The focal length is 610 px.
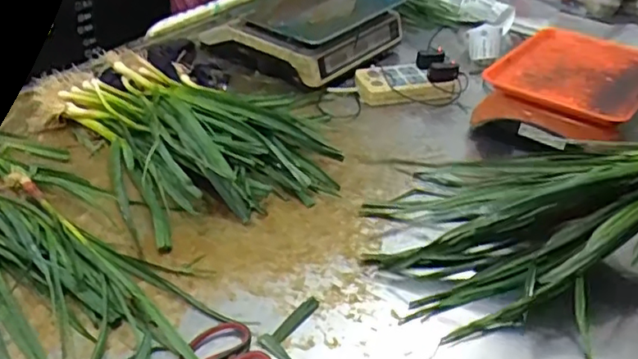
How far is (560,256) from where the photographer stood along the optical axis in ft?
2.455

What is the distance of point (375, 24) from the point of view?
125.0 centimetres

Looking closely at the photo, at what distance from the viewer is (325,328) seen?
2.355ft

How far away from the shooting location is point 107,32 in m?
1.964

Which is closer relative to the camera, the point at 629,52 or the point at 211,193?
the point at 211,193

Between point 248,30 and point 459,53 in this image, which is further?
point 459,53

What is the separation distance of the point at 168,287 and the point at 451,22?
0.996m

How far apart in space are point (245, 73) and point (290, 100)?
215 millimetres

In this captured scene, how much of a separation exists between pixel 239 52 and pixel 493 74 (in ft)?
1.708

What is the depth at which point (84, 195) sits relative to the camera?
2.854ft

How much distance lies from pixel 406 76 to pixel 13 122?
0.718 meters

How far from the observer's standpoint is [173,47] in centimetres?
120.6

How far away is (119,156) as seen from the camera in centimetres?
97.7

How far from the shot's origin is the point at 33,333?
0.692 m

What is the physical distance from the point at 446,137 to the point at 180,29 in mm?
679

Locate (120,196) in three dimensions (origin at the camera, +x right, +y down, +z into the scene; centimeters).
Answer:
(-28.8, 2.4, 88.8)

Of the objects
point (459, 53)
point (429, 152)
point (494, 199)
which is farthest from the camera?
point (459, 53)

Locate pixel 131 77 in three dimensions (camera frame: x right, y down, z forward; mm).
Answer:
(-343, -187, 1116)

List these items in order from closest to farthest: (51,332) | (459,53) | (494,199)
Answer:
(51,332) → (494,199) → (459,53)

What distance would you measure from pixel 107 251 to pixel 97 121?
1.072 ft

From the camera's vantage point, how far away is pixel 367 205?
91.3cm

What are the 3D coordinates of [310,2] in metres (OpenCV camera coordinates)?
(-0.017, -0.357, 1.231)

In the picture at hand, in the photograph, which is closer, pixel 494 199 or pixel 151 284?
pixel 151 284
